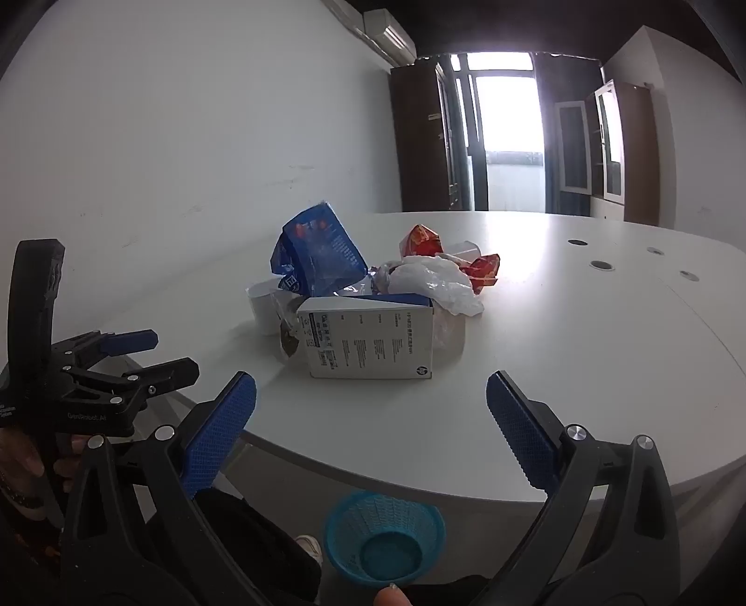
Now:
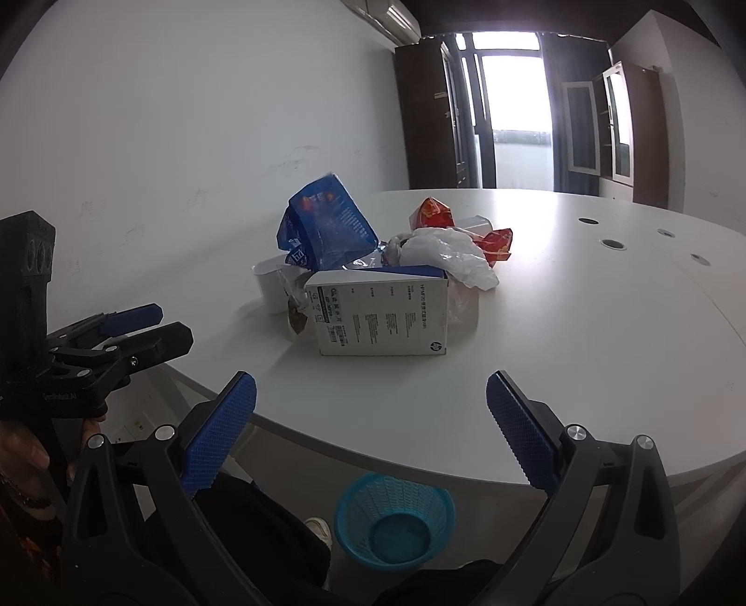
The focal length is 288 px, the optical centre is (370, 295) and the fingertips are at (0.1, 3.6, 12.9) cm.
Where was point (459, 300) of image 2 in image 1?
[445, 326]
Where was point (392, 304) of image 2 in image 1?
[380, 330]
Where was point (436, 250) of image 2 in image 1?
[422, 279]
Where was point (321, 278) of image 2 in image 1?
[312, 305]
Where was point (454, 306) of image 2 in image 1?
[440, 332]
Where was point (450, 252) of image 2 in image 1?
[436, 281]
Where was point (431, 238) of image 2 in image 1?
[418, 267]
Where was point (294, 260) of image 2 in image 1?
[287, 286]
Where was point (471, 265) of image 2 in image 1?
[456, 293]
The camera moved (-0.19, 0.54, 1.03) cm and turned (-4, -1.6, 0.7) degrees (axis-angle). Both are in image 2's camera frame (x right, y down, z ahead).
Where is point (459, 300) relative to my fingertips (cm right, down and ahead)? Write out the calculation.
In image 1: (445, 326)
Lens distortion: small
Without the rotation = (445, 326) rotated by (4, 1.6, -0.7) degrees = (454, 305)
Shift in x = 454 − 459 = -5 px, too small to triangulate
Estimated depth ≈ 27.1 cm
Right of the camera ≈ 8.6 cm
Down from the camera ≈ 0.5 cm
Offset = (right, down, depth) − fingertips = (8.6, 0.5, 27.1) − (0.1, 3.6, 12.9) = (8.5, -3.1, 14.2) cm
Is that point where the fingertips would close? no
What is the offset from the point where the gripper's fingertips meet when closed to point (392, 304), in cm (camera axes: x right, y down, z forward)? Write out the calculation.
In image 1: (380, 330)
Lens distortion: small
Without the rotation = (380, 330) rotated by (4, 1.6, -0.7) degrees = (388, 310)
Shift in y = 310 − 304 = 6 px, too small to triangulate
Estimated depth ≈ 22.9 cm
Right of the camera = (x − centre x) × depth ÷ focal length = (392 − 370) × 22.9 ÷ 288 = 1.7 cm
Down from the camera = (y − centre y) × depth ÷ focal length = (304 − 295) × 22.9 ÷ 288 = 0.7 cm
Offset = (right, down, depth) − fingertips = (1.7, 0.7, 22.9) − (0.1, 3.6, 12.9) = (1.6, -2.9, 10.0) cm
Is that point where the fingertips would close? no
